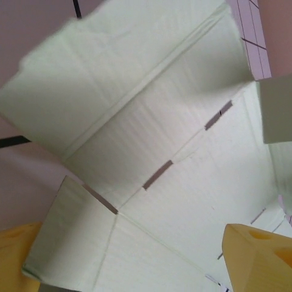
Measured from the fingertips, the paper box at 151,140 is 42mm away.
